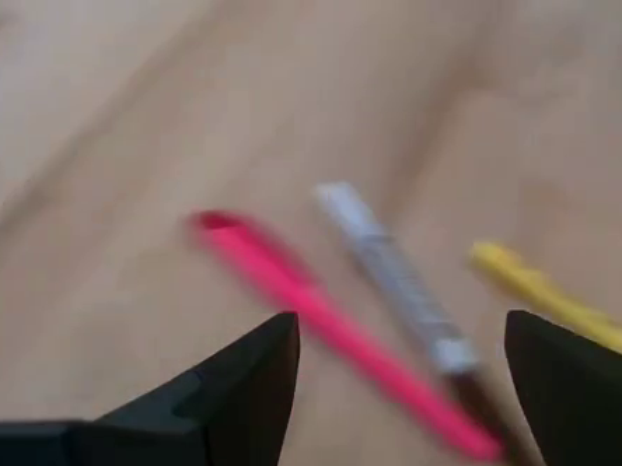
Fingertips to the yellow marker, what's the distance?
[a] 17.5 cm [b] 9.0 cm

[b] 9.0 cm

